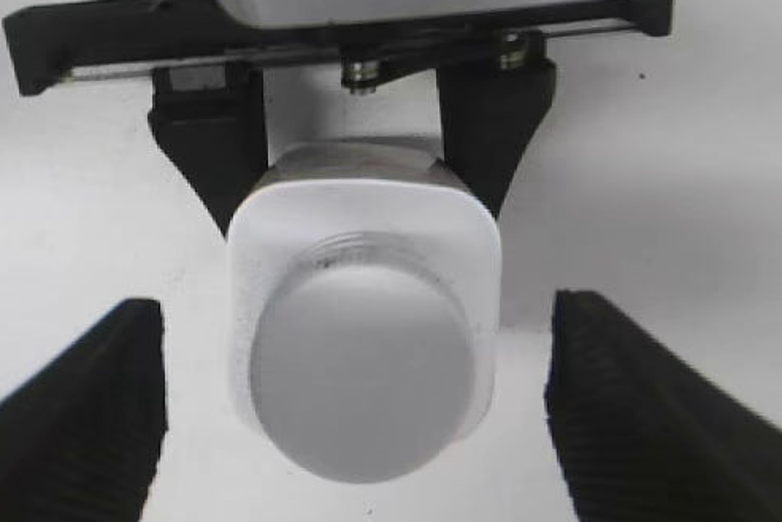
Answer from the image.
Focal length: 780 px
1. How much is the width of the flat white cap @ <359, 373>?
Something like 3.7cm.
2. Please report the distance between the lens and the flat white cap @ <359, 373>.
Depth: 12.8cm.
